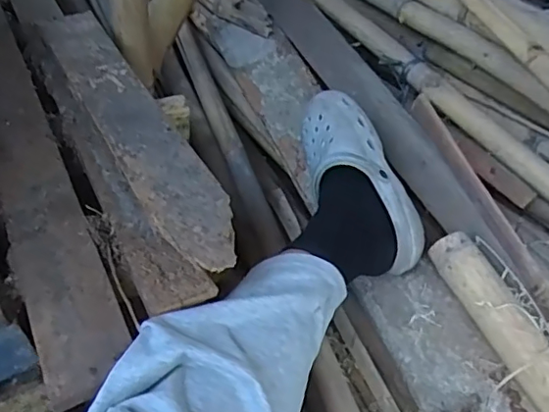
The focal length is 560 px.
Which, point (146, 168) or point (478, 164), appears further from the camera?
point (478, 164)

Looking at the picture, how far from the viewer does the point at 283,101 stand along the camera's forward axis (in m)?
0.966

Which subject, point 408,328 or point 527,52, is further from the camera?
point 527,52

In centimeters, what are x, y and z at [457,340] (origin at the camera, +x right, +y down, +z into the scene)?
(22.2, 16.4, 70.2)

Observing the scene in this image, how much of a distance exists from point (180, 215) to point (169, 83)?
0.580 metres

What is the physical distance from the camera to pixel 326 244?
27.89 inches

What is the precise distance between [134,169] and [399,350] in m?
0.400

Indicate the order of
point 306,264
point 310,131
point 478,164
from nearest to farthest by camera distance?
point 306,264 < point 310,131 < point 478,164

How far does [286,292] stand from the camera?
579 mm

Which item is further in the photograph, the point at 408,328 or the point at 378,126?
the point at 378,126

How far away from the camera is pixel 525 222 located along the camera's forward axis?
887mm

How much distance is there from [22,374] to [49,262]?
0.408ft

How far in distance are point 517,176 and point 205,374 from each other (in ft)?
1.969

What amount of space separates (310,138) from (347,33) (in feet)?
1.183

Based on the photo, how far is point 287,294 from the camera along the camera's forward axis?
0.577 m

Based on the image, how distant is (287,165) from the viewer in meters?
0.908

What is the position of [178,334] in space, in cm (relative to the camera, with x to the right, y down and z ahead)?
(-8.5, 11.4, 49.2)

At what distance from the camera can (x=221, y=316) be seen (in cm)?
53.2

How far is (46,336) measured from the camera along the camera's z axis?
0.487 meters

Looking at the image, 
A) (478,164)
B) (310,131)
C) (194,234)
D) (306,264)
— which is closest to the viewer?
(194,234)

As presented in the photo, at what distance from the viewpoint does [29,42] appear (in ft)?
2.784

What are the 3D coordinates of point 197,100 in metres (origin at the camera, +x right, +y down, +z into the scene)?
(-0.143, -0.195, 1.040)

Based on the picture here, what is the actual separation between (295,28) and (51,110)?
493mm
